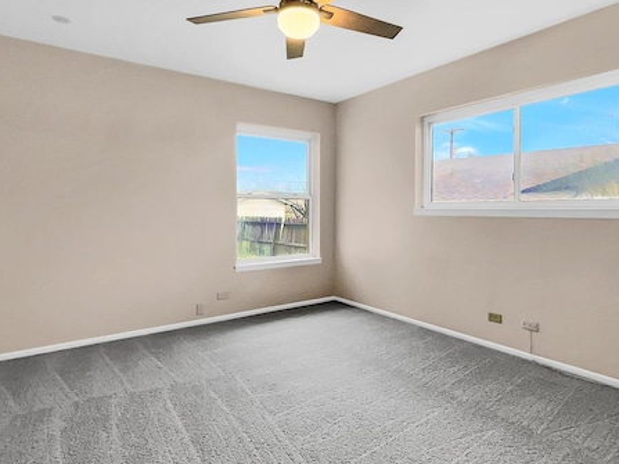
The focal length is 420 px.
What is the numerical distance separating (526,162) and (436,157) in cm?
101

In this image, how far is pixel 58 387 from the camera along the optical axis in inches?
113

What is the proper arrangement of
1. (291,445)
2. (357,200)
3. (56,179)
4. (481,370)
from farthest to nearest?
(357,200), (56,179), (481,370), (291,445)

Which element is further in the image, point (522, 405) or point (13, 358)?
point (13, 358)

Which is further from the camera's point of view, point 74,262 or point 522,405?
point 74,262

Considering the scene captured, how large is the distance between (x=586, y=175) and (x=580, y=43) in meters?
0.93

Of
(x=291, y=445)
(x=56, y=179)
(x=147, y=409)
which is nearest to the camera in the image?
(x=291, y=445)

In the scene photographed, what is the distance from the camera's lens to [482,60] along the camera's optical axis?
3767 mm

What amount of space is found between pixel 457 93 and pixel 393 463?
3.29 m

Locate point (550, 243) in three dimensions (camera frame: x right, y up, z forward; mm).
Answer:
(1896, -94, 3250)

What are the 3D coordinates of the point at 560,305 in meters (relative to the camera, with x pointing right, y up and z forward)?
(1.95, -0.57, 3.16)

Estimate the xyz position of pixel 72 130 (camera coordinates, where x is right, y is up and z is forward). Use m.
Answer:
(-2.04, 0.86, 3.77)

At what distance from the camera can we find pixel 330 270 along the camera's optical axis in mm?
5544

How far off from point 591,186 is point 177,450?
3.32 meters

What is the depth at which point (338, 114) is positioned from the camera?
549 centimetres

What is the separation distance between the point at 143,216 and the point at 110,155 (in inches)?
24.1

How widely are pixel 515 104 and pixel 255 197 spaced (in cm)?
283

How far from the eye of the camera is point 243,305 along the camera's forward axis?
15.7 ft

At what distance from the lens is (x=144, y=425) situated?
7.63 ft

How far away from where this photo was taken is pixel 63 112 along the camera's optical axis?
12.3 ft

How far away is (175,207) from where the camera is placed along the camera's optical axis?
14.2ft

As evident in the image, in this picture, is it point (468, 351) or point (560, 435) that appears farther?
point (468, 351)

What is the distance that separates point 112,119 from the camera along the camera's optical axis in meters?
3.98
